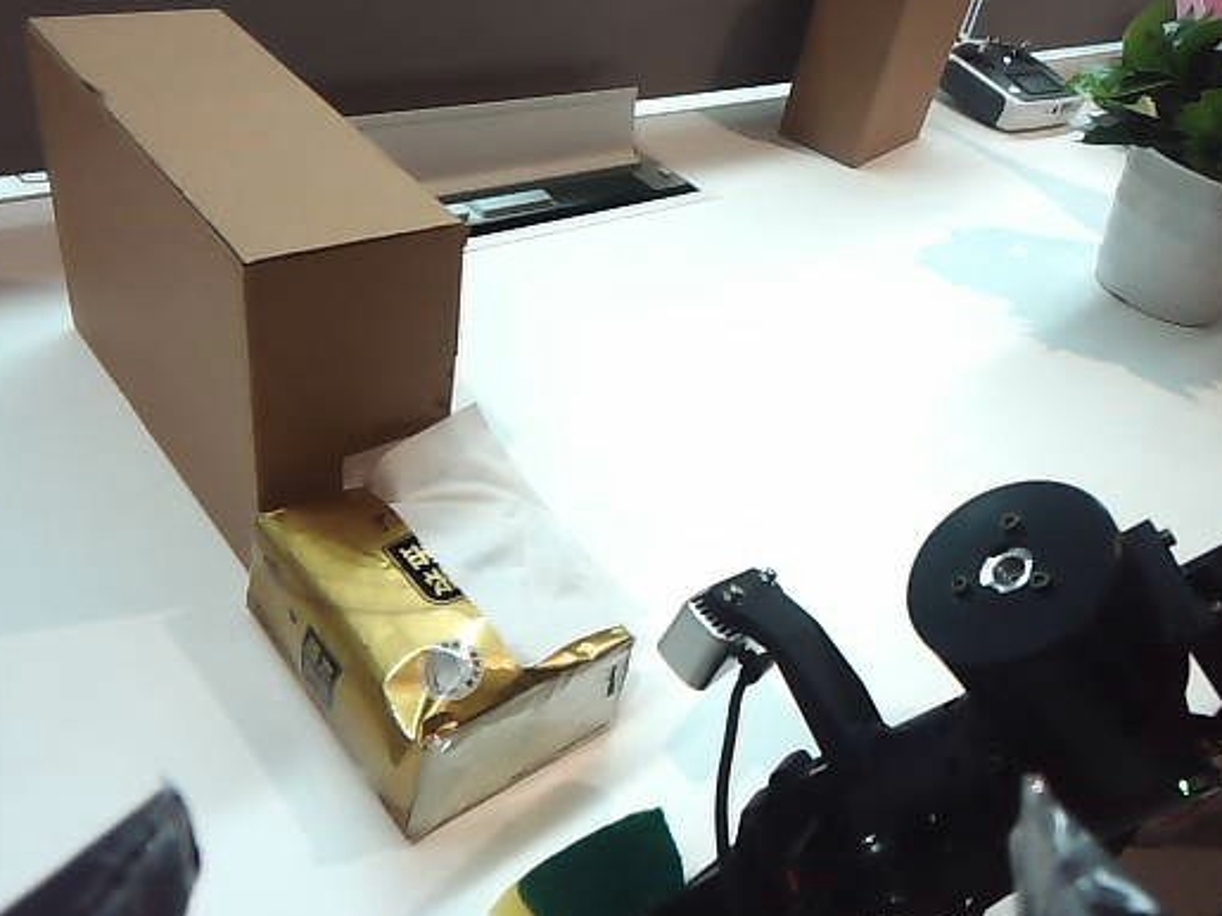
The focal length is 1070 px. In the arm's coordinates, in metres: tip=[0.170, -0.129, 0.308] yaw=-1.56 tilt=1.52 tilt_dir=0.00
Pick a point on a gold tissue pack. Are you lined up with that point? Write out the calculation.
Gold tissue pack: pixel (437, 658)
Spot straight below the gripper: below the image
Error right in the image ≈ -0.058 m
Error up in the image ≈ 0.227 m
Image right, in the arm's axes = (cos(yaw), sin(yaw)) = (cos(-1.56), sin(-1.56)) = (0.011, -1.000)
Image up, in the arm's axes = (-sin(yaw), cos(yaw)) = (1.000, 0.011)
Move = error right * image right + error up * image up = -0.058 * (0.011, -1.000) + 0.227 * (1.000, 0.011) = (0.226, 0.060) m
New position = tip + move = (0.170, -0.129) + (0.226, 0.060) = (0.396, -0.069) m
Length of the move = sqrt(0.226^2 + 0.060^2) = 0.234 m
Lined up (within 0.02 m)? 0.234 >= 0.02, so no
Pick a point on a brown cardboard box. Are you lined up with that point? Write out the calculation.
Brown cardboard box: pixel (238, 255)
Spot straight below the gripper: below the image
Error right in the image ≈ -0.146 m
Error up in the image ≈ 0.291 m
Image right, in the arm's axes = (cos(yaw), sin(yaw)) = (cos(-1.56), sin(-1.56)) = (0.011, -1.000)
Image up, in the arm's axes = (-sin(yaw), cos(yaw)) = (1.000, 0.011)
Move = error right * image right + error up * image up = -0.146 * (0.011, -1.000) + 0.291 * (1.000, 0.011) = (0.289, 0.149) m
New position = tip + move = (0.170, -0.129) + (0.289, 0.149) = (0.459, 0.020) m
Length of the move = sqrt(0.289^2 + 0.149^2) = 0.325 m
Lined up (within 0.02 m)? 0.325 >= 0.02, so no
